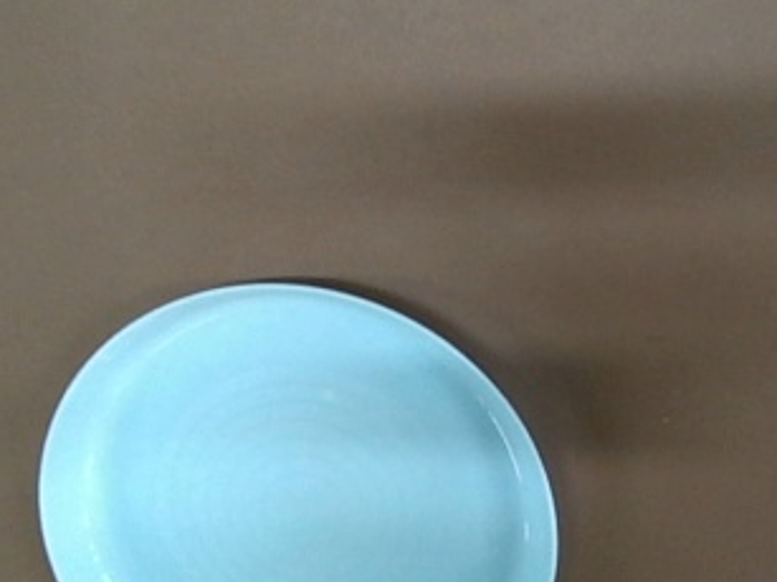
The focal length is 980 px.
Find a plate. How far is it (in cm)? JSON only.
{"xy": [297, 504], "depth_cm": 35.4}
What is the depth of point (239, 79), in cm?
31.8
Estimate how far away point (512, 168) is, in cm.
31.7
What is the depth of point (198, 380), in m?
0.34
